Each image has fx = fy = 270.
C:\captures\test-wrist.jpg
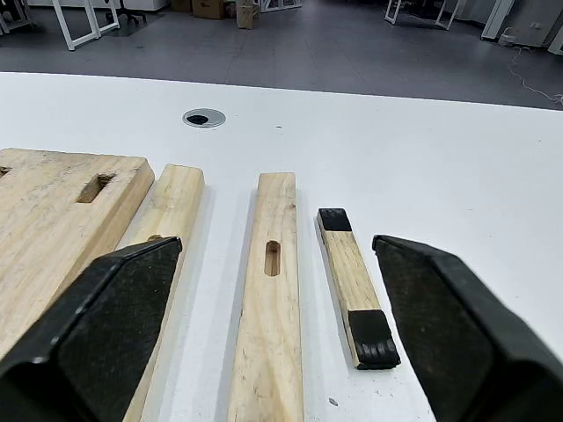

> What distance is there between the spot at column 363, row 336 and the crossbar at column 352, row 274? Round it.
5 centimetres.
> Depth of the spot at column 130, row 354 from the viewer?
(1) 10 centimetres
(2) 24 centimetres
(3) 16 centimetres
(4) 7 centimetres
4
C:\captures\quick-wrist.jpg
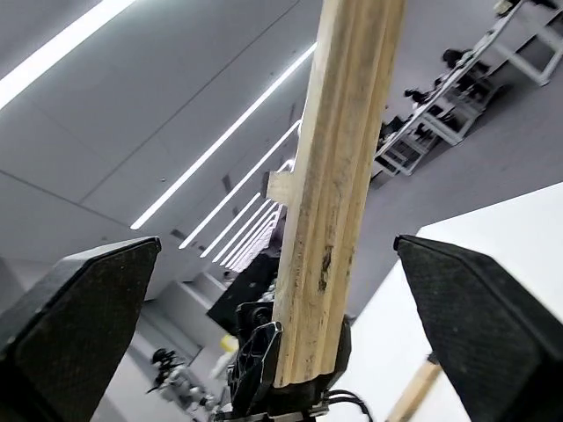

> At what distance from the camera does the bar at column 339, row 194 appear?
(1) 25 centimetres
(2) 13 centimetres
2
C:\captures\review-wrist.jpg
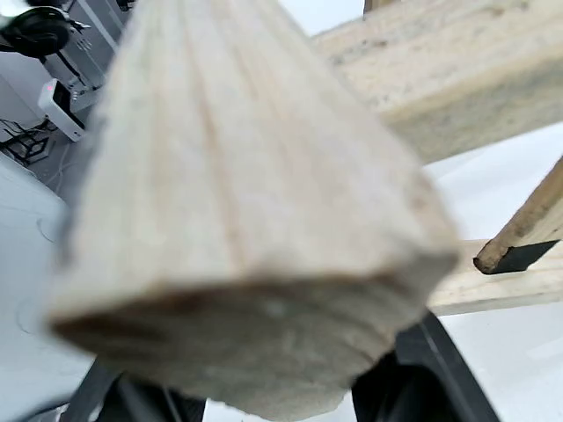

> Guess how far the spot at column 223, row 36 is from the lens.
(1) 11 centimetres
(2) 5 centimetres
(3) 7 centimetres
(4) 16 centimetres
2
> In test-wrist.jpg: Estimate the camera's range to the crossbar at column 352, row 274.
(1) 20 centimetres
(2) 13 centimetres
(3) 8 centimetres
1
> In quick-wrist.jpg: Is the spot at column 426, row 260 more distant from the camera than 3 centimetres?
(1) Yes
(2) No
1
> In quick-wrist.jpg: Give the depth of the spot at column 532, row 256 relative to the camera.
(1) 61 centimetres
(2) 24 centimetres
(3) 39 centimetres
3
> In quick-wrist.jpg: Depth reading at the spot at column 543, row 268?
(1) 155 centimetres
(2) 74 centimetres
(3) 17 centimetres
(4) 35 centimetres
4
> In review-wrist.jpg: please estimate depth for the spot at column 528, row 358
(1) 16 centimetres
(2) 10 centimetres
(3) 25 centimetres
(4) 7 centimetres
1
